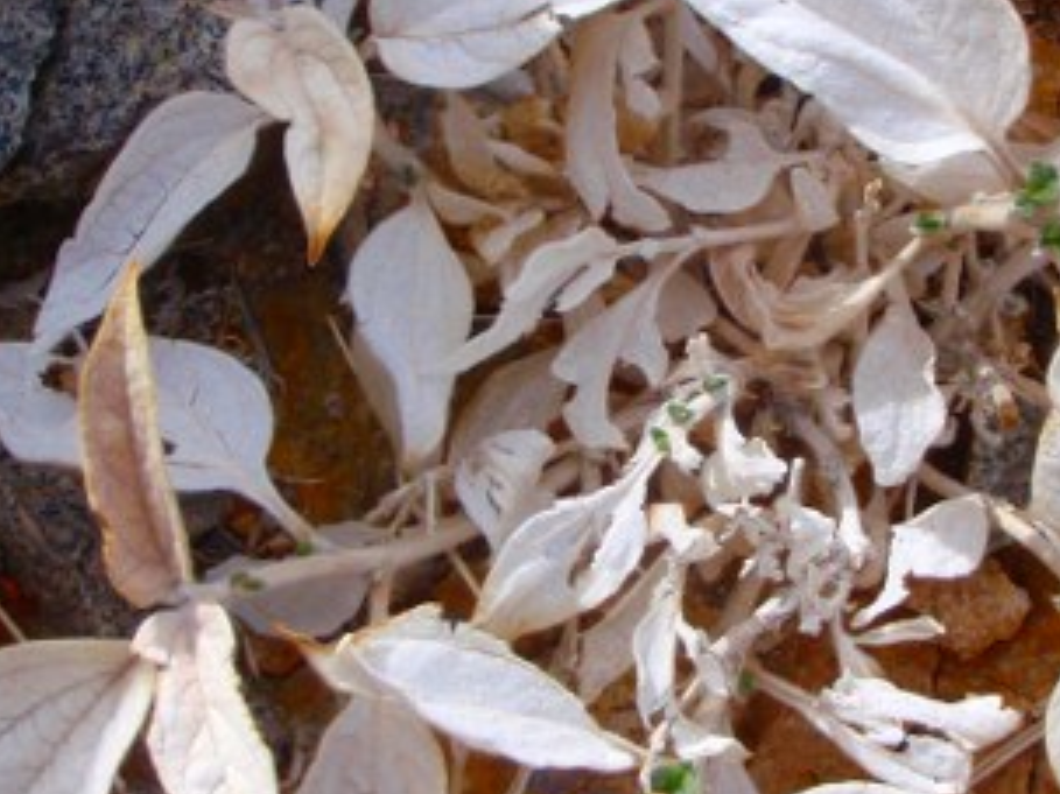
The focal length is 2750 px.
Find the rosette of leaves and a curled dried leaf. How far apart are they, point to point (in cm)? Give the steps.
Rosette of leaves: at (690, 397), depth ≈ 35.7 cm
Curled dried leaf: at (131, 459), depth ≈ 31.1 cm
Difference in the image plane ≈ 6.4 cm
Depth difference = 35.7 - 31.1 = 4.6 cm
Distance = √(difference in the image plane² + depth difference²) = √(6.4² + 4.6²) = 7.9 cm
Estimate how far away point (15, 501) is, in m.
0.375
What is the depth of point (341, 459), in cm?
38.6
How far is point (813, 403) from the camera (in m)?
0.383
